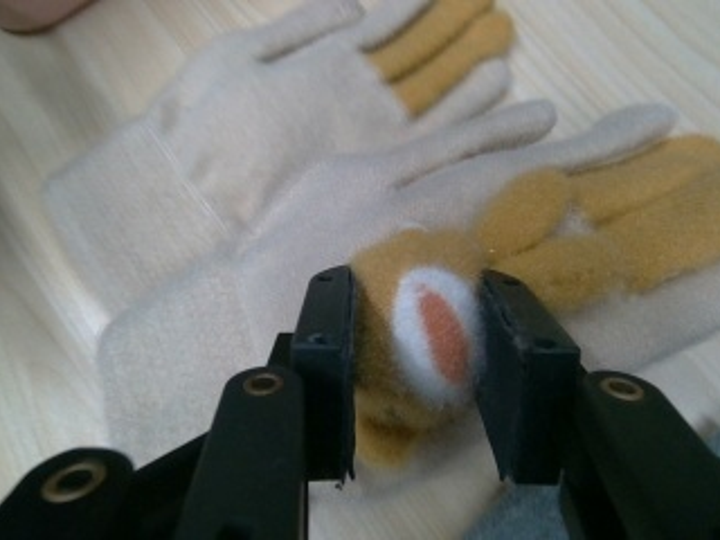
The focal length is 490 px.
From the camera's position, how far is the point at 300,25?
210 millimetres

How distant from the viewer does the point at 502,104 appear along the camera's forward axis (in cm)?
20.6

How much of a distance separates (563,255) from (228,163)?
0.130 metres

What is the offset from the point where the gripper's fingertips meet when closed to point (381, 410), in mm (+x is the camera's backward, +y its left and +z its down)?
(20, 6, 18)

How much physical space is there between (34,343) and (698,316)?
221 millimetres

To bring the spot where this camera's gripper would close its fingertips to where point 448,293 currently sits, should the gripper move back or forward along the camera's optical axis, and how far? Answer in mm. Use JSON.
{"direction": "back", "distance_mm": 20}

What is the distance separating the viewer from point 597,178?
12.5 centimetres

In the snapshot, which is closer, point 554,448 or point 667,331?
point 554,448

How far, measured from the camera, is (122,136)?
0.190 meters

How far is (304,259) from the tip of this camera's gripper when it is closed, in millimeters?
33

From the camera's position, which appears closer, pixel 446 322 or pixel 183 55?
pixel 446 322

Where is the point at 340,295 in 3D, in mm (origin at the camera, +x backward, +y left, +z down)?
(-90, 3, 5)

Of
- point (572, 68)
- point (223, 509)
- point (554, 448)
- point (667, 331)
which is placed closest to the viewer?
point (223, 509)

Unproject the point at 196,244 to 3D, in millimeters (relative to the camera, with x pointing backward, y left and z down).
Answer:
(-182, 61, -10)

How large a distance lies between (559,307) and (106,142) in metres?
0.176

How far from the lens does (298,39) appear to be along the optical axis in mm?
208

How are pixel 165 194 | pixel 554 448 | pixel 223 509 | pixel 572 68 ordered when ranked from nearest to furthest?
1. pixel 223 509
2. pixel 554 448
3. pixel 165 194
4. pixel 572 68

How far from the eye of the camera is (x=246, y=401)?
0.219 feet

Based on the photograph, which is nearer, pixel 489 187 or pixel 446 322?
pixel 446 322

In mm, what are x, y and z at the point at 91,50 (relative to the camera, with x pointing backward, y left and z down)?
(-227, 125, -102)

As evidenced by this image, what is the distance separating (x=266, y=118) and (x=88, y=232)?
0.261 feet

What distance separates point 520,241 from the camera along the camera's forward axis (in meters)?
0.105

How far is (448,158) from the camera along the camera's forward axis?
151 mm

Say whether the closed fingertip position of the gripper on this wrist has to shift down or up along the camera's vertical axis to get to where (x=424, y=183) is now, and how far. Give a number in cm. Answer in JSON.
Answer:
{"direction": "up", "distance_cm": 3.3}

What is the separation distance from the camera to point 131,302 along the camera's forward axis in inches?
7.00

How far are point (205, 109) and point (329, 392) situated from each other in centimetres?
14.9

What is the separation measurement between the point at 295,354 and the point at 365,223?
6.5 centimetres
